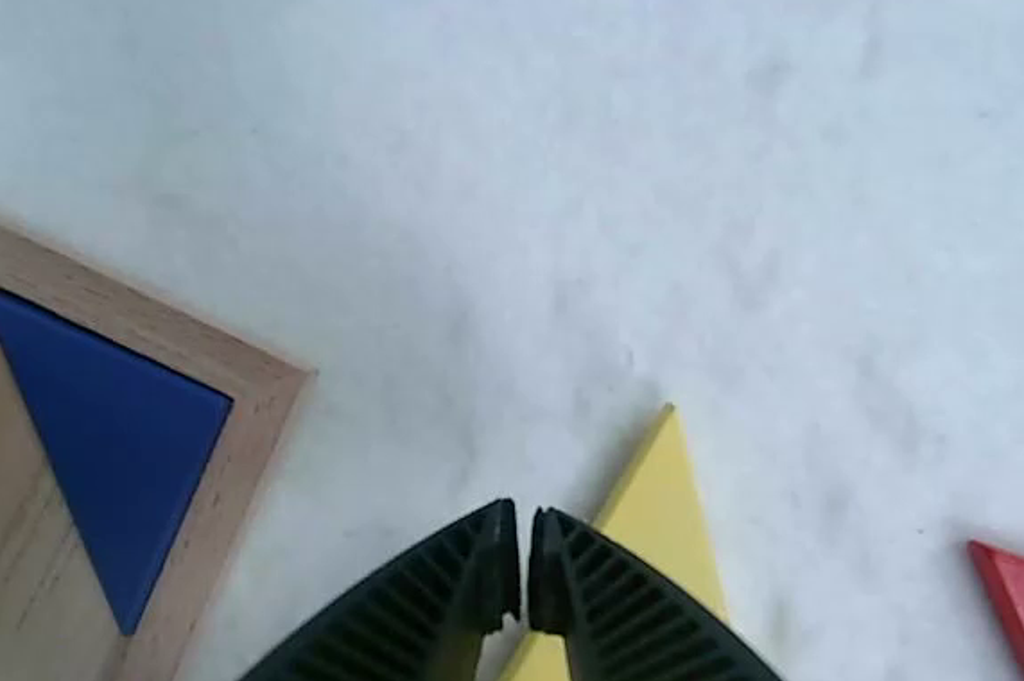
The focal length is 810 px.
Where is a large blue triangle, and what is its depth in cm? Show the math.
Pixel: (126, 427)
Edge pixels: (50, 465), (221, 394)
Apparent size = sqrt((221 - 50)^2 + (465 - 394)^2) = 185 px
True size: about 3.5 cm
Depth = focal length * true size / apparent size = 810 * 3.5 / 185 = 15.3 cm
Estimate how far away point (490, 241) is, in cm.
14.4
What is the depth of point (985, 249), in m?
0.141
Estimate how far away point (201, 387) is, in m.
0.148
